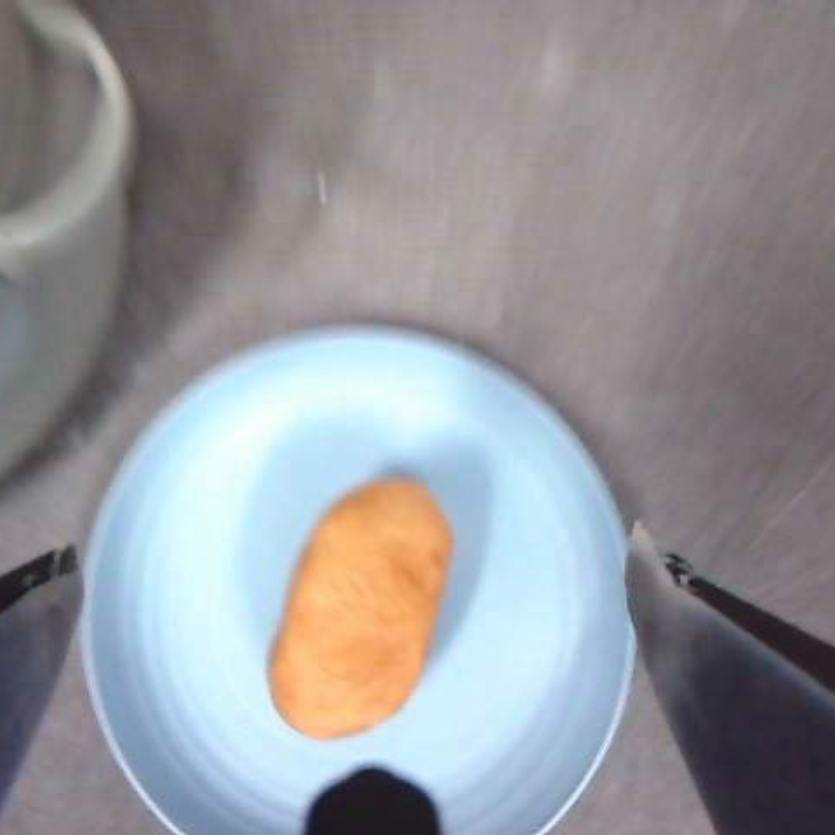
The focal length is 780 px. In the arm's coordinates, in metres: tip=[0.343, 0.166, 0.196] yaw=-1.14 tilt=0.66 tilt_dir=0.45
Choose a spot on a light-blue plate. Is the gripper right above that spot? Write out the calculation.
Light-blue plate: pixel (192, 541)
Going straight down, the gripper lands at: (363, 603)
Gap right in the image ≈ -0.068 m
Gap up in the image ≈ 0.026 m
Image right, in the arm's axes = (cos(yaw), sin(yaw)) = (cos(-1.14), sin(-1.14)) = (0.418, -0.909)
Image up, in the arm's axes = (-sin(yaw), cos(yaw)) = (0.909, 0.418)
Move = gap right × image right + gap up × image up = -0.068 × (0.418, -0.909) + 0.026 × (0.909, 0.418) = (-0.005, 0.073) m
Goal = tip + move = (0.343, 0.166) + (-0.005, 0.073) = (0.338, 0.239) m
Length of the move = √((-0.005)² + 0.073²) = 0.073 m
Lined up (within 0.02 m)? 0.073 ≥ 0.02, so no
